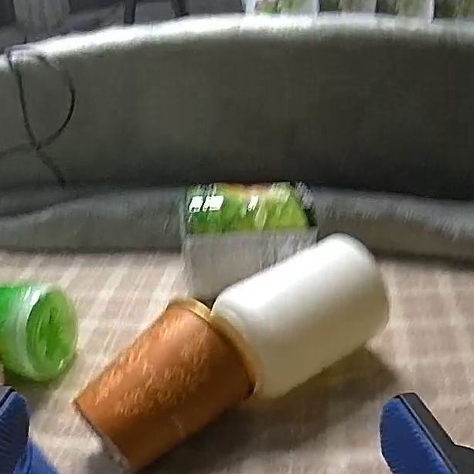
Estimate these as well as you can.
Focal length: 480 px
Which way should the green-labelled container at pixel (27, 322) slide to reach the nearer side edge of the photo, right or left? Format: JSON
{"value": "left"}

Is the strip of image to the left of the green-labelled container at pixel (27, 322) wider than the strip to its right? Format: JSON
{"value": "no"}

